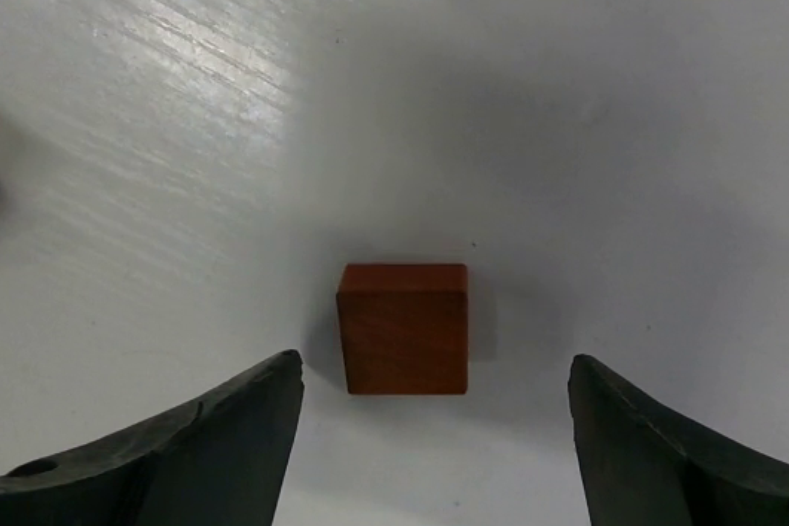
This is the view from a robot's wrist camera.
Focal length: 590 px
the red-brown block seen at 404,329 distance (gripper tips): 1.9 cm
